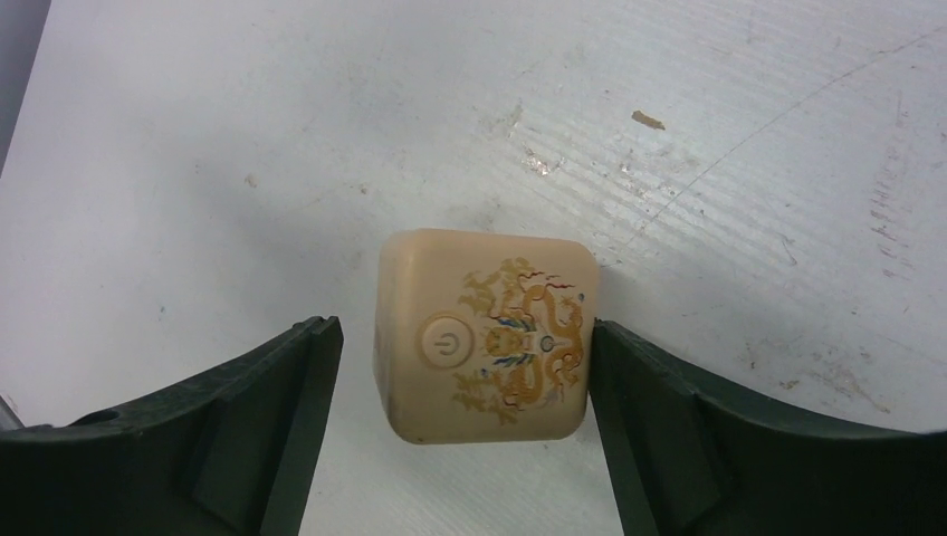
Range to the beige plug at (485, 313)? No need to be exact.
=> I'd estimate 12 cm.
